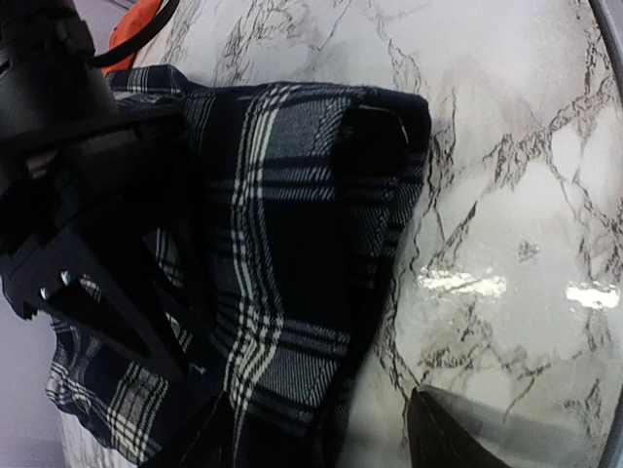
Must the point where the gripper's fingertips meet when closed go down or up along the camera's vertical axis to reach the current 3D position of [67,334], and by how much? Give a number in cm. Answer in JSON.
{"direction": "down", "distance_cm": 2.3}

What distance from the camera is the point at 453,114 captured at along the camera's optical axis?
10.3 cm

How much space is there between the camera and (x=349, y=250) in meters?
0.106

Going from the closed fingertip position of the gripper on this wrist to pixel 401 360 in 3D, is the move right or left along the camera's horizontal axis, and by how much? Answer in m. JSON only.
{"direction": "right", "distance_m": 0.027}

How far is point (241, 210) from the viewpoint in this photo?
10.6cm

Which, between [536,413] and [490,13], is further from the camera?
[490,13]

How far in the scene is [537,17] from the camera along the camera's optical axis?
84mm

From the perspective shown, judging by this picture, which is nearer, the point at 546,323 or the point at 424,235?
the point at 546,323

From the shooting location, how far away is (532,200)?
0.084 metres

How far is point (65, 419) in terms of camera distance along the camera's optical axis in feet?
1.329

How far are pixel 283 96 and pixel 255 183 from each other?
29mm

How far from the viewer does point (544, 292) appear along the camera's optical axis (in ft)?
0.257

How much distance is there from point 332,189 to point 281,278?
0.110 ft

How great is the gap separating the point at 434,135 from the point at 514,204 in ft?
0.122

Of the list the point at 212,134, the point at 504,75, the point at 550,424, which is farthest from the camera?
the point at 212,134

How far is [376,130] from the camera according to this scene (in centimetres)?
9.6

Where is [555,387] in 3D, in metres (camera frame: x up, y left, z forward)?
(-0.042, -0.068, 0.071)

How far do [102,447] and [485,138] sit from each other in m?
0.442

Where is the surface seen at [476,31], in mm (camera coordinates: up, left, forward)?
(81, -61, 99)

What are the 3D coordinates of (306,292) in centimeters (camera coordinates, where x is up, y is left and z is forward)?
(-1.6, 0.4, 10.0)

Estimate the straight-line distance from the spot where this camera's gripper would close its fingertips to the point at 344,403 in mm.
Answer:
20

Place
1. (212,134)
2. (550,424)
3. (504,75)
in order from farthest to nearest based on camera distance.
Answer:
1. (212,134)
2. (504,75)
3. (550,424)

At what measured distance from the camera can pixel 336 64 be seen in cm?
13.9

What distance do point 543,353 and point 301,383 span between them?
0.076 metres

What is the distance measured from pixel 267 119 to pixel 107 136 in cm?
5.2

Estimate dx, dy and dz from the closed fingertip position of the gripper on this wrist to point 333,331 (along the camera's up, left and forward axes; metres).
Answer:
(0.025, -0.004, 0.006)
